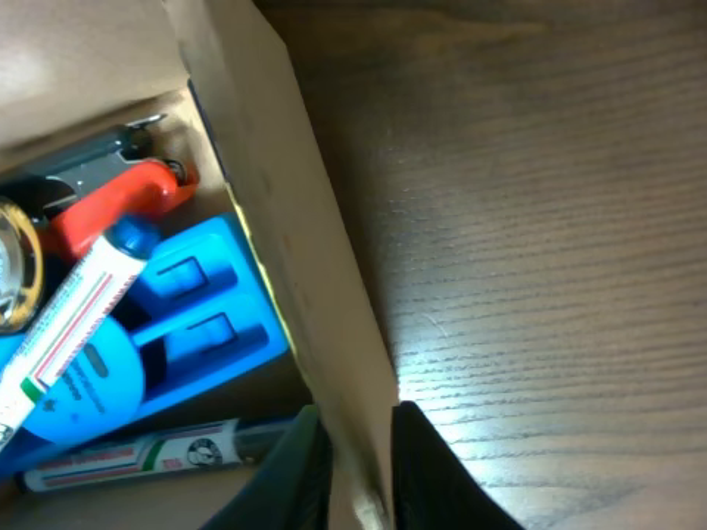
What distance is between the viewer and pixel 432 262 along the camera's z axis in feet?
0.579

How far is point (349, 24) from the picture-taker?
160 mm

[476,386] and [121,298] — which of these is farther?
[476,386]

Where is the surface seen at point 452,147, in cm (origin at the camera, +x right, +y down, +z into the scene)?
(3.5, -4.1, 16.7)

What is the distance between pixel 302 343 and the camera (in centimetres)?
7.9

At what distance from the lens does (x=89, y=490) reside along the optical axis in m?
0.163

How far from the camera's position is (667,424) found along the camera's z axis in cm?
18.7

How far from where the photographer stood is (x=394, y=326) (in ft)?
0.597

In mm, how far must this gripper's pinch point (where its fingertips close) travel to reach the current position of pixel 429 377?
97

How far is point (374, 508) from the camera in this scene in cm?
8.5

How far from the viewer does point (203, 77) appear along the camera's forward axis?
0.069 metres

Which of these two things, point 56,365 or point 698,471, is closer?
point 56,365

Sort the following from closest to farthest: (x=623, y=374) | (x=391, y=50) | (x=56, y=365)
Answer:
1. (x=56, y=365)
2. (x=391, y=50)
3. (x=623, y=374)

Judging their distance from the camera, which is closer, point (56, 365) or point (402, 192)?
point (56, 365)

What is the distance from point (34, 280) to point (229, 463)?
0.270 ft

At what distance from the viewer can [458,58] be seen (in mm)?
161

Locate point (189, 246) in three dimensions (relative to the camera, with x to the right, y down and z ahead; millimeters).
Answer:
(-51, -6, 149)

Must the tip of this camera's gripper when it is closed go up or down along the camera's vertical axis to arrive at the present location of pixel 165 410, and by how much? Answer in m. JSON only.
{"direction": "down", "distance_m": 0.019}

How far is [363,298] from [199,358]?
58 mm

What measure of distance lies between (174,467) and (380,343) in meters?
0.081

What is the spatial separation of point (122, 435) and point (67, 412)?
24 millimetres

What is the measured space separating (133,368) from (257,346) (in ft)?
0.127

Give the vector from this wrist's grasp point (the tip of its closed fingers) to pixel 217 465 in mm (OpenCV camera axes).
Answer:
(-46, 32, 64)

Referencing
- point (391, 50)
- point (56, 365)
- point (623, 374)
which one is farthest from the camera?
point (623, 374)

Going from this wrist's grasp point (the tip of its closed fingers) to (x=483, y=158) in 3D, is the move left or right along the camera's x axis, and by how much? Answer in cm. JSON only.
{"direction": "right", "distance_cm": 4.5}

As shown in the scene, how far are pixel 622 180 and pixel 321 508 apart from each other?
0.497 ft

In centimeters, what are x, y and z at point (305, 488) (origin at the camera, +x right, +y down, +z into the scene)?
(-0.7, 3.2, 6.9)
